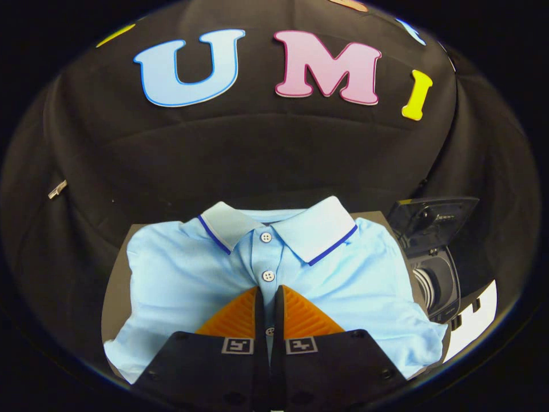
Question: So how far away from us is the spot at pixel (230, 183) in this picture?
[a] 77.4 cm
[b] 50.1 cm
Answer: a

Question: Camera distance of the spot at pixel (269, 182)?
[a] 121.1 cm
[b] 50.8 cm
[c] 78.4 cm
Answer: c

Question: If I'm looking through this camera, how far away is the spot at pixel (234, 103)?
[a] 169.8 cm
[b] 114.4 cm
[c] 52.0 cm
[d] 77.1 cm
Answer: c

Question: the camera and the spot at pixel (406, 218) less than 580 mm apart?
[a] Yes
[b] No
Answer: a

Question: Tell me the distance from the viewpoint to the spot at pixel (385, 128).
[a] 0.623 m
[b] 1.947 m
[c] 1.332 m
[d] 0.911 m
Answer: a

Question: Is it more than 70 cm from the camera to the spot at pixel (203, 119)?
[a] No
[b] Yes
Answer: a

